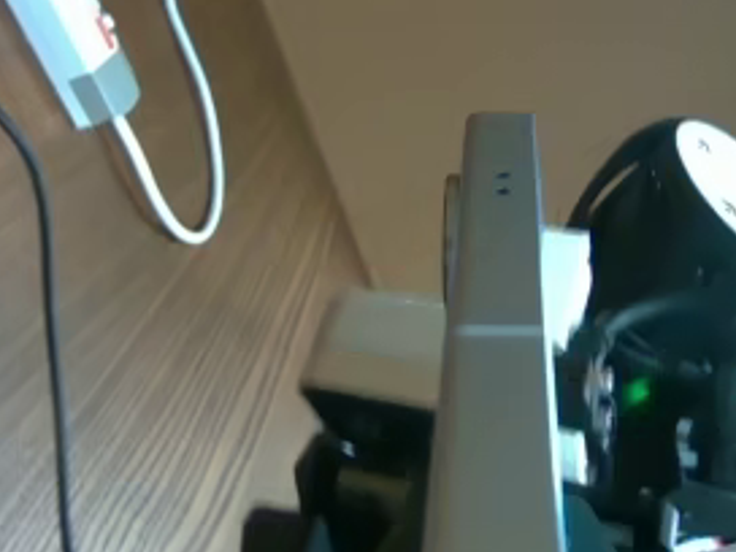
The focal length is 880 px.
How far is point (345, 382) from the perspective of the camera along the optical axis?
18.6 cm

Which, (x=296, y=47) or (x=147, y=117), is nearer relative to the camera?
(x=147, y=117)

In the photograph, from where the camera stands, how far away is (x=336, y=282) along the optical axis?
90.9 centimetres

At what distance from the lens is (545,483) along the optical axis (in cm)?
7.0

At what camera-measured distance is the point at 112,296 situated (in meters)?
0.519

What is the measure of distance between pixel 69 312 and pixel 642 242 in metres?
0.329

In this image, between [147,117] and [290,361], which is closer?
[147,117]

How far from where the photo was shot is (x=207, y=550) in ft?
1.800

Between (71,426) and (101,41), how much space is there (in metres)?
0.217

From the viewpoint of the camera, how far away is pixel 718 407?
27.6 cm

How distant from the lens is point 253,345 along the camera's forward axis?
680 millimetres

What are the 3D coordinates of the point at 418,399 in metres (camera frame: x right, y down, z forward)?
(0.011, 0.025, 0.180)

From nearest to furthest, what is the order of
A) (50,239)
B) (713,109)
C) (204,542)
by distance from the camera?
1. (50,239)
2. (204,542)
3. (713,109)

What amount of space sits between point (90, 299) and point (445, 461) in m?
0.453

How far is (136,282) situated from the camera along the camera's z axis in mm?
547

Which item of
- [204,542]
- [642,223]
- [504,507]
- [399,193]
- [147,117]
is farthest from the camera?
[399,193]

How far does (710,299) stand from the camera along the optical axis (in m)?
0.242

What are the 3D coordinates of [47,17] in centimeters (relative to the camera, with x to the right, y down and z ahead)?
(-17.0, -14.0, 49.3)

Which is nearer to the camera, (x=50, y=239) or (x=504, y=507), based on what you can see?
(x=504, y=507)

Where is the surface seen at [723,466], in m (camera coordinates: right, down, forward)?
(0.118, 0.064, 0.281)

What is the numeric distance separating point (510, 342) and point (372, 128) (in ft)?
2.894

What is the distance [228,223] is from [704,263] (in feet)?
1.649

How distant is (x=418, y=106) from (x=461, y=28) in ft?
0.315
